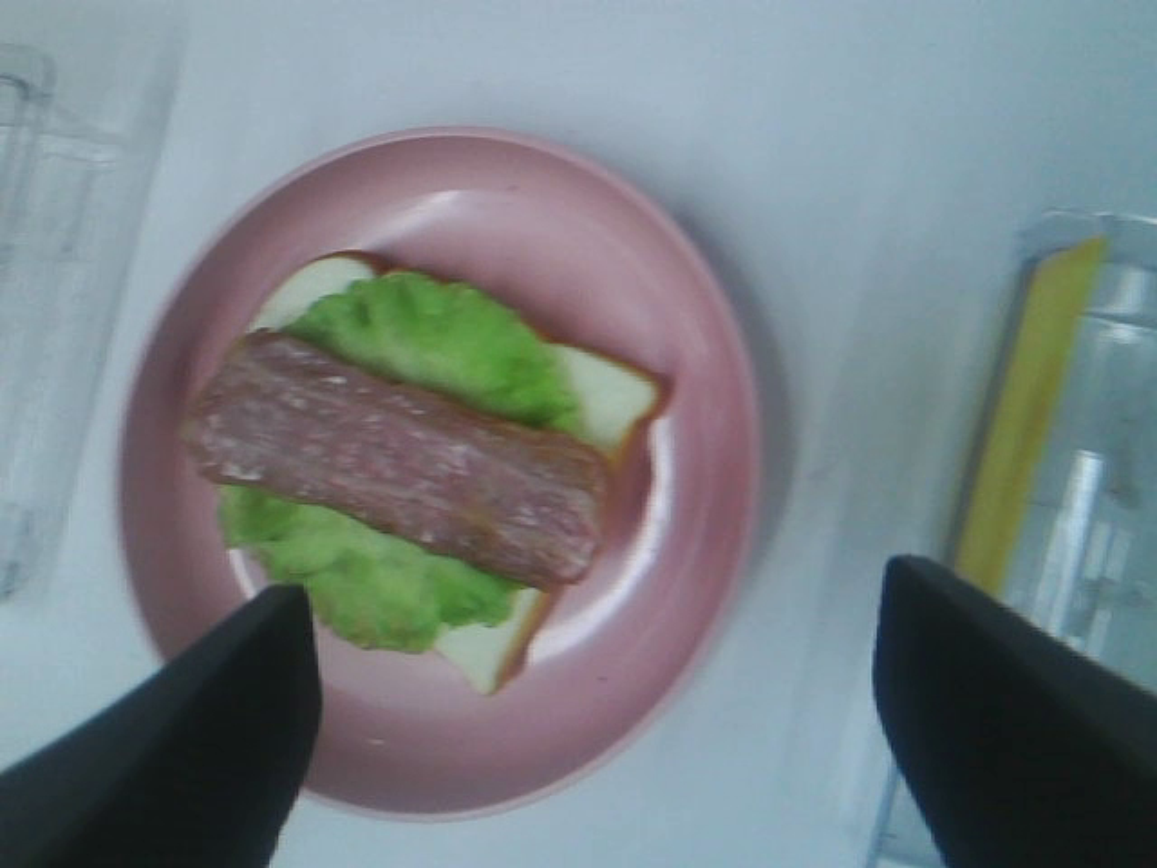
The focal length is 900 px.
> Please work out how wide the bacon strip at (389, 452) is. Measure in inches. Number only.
1.8
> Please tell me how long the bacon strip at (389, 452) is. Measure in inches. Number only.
5.3
